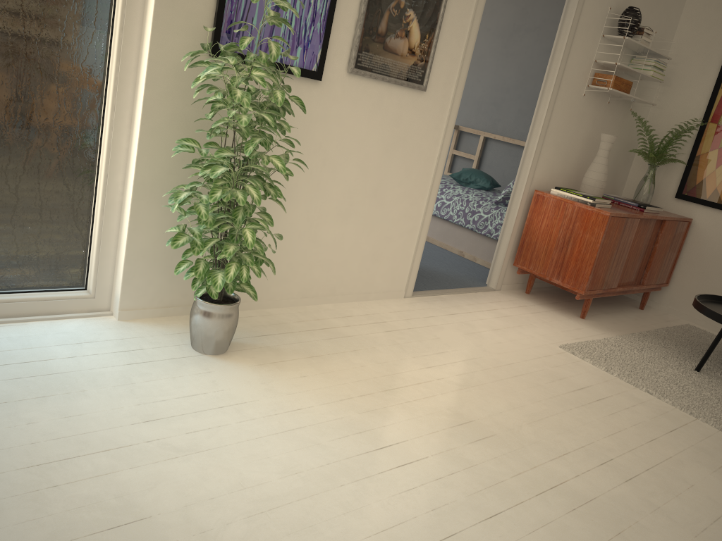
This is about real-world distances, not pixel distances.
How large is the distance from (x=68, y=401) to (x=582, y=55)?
3584 mm

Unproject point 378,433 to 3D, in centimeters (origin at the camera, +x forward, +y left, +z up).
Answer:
(216, -6, -58)

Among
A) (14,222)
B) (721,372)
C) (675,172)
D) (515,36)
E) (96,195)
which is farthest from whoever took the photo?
(515,36)

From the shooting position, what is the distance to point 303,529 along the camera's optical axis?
5.32 feet

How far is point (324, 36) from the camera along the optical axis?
2.72 m

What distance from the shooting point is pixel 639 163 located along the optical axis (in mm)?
4892

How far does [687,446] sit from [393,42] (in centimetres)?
221

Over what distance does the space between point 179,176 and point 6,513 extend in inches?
56.4

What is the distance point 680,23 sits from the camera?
4.64m

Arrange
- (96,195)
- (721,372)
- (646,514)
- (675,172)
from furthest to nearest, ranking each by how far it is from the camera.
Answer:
(675,172), (721,372), (96,195), (646,514)

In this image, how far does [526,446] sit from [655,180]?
3.28m

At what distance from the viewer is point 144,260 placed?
256 centimetres

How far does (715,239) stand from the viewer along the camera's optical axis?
4497 mm

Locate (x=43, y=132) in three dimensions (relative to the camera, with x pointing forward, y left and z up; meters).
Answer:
(2.27, 1.15, 0.49)

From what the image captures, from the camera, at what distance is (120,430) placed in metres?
1.86

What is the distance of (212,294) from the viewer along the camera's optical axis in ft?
7.72

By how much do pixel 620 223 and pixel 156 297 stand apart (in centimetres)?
279

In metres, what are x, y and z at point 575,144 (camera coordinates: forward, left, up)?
(4.32, -1.48, 0.84)

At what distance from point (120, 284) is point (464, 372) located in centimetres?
153

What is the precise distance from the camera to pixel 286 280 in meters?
3.08

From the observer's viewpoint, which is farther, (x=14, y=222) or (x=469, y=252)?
(x=469, y=252)

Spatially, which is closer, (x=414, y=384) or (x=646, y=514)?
(x=646, y=514)
